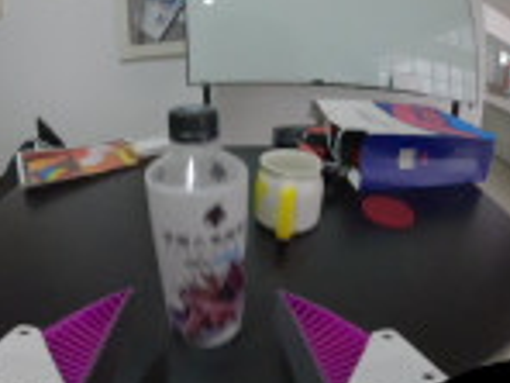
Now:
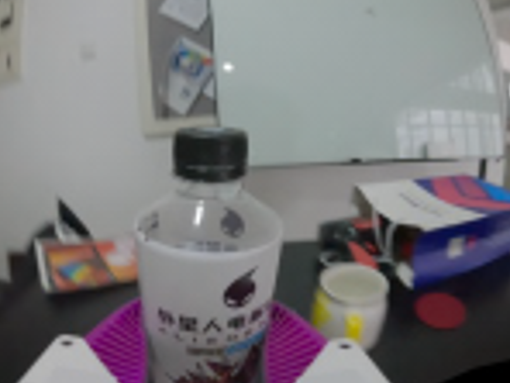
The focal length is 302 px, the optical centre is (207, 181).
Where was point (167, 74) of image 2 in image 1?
[143, 2]
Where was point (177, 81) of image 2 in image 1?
[152, 8]
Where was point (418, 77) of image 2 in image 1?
[387, 14]
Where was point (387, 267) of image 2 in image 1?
[336, 169]
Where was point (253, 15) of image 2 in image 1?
out of view
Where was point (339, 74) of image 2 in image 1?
[306, 3]
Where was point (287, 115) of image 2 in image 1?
[254, 37]
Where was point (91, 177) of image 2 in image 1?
[68, 103]
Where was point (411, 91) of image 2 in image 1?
[379, 25]
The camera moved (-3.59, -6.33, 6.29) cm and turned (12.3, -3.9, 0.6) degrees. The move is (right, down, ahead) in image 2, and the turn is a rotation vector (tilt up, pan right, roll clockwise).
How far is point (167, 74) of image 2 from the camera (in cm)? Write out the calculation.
Match in image 1: (143, 2)
Lens distortion: too large to triangulate
Depth by eye ~ 126.8 cm
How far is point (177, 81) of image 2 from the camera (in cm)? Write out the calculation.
Match in image 1: (152, 8)
Lens distortion: too large to triangulate
Depth by eye ~ 127.2 cm
